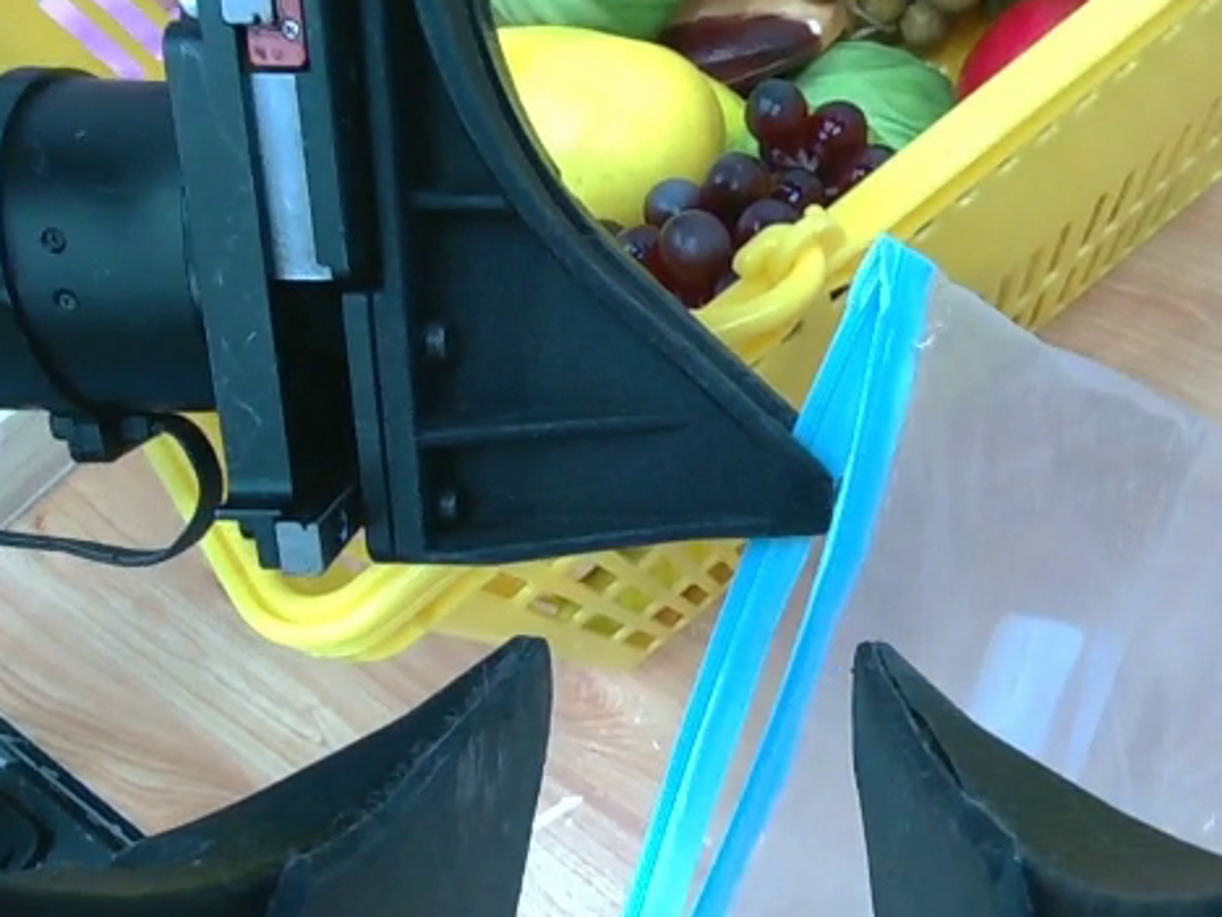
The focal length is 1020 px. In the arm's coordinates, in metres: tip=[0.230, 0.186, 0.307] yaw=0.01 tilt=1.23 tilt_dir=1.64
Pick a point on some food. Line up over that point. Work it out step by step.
Food: at (1024, 16)
Where the gripper would land: (838, 828)
Error right in the picture ≈ 0.091 m
Error up in the picture ≈ 0.290 m
Picture right, in the arm's axes = (cos(yaw), sin(yaw)) = (cos(0.01), sin(0.01)) = (1.000, 0.010)
Picture up, in the arm's axes = (-sin(yaw), cos(yaw)) = (-0.010, 1.000)
Move = error right × picture right + error up × picture up = 0.091 × (1.000, 0.010) + 0.290 × (-0.010, 1.000) = (0.088, 0.291) m
Target = tip + move = (0.230, 0.186) + (0.088, 0.291) = (0.318, 0.477) m
Length of the move = √(0.088² + 0.291²) = 0.304 m
Lined up to begin with (within 0.02 m)? 0.304 ≥ 0.02, so no
